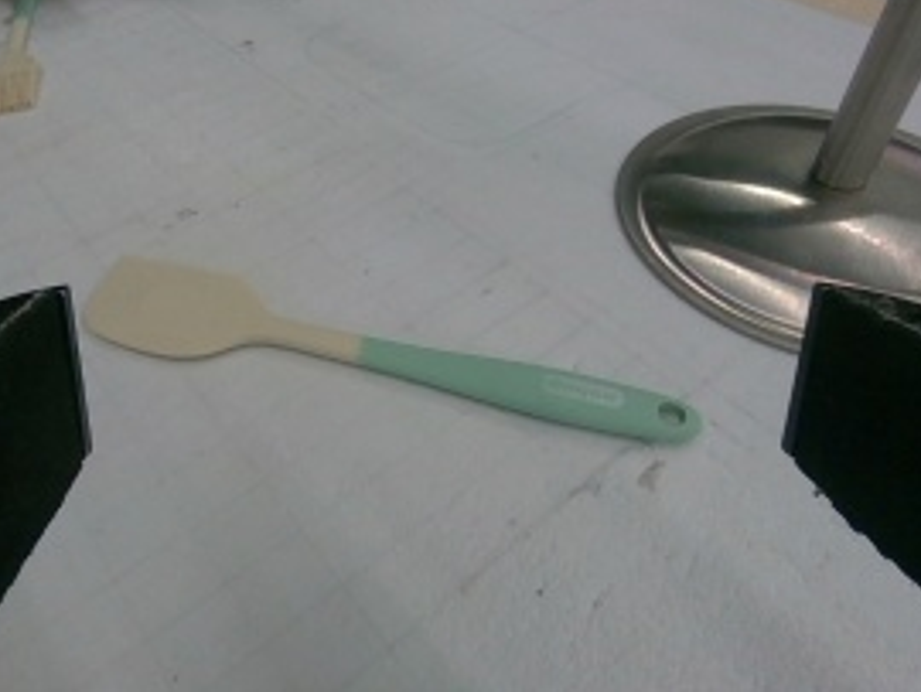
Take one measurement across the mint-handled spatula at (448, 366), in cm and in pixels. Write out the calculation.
Physical size ~ 20.9 cm
Edges: (93, 295), (698, 416)
Size in the image = sqrt((698 - 93)**2 + (416 - 295)**2) = 617 px
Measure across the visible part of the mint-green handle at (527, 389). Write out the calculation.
Physical size ~ 10.3 cm
Edges: (363, 351), (696, 428)
Size in the image = sqrt((696 - 363)**2 + (428 - 351)**2) = 342 px
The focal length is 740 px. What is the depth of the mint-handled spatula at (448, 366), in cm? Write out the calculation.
Distance = focal length * physical size / size in the image = 740 * 20.9 / 617 = 25.1 cm
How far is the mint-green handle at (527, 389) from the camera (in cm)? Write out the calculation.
Distance = focal length * physical size / size in the image = 740 * 10.3 / 342 = 22.3 cm
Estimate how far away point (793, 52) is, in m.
0.364
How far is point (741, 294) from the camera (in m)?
0.251
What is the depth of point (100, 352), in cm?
25.8
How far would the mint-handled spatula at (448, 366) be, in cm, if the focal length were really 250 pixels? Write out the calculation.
Distance = focal length * physical size / size in the image = 250 * 20.9 / 617 = 8.5 cm
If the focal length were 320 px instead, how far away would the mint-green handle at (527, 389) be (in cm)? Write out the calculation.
Distance = focal length * physical size / size in the image = 320 * 10.3 / 342 = 9.6 cm
